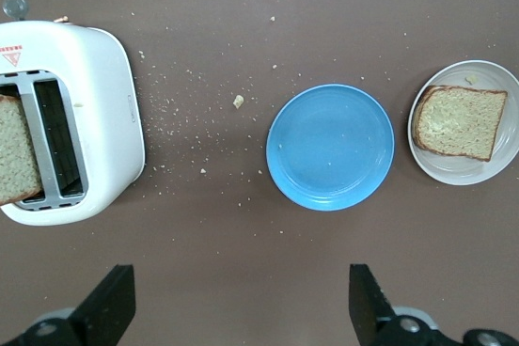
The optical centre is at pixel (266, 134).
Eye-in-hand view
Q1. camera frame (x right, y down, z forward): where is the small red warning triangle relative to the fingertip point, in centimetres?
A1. [-24.7, -14.2, 20.0]

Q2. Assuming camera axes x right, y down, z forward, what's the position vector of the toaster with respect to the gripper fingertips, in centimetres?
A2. [-19.4, -12.7, 20.8]

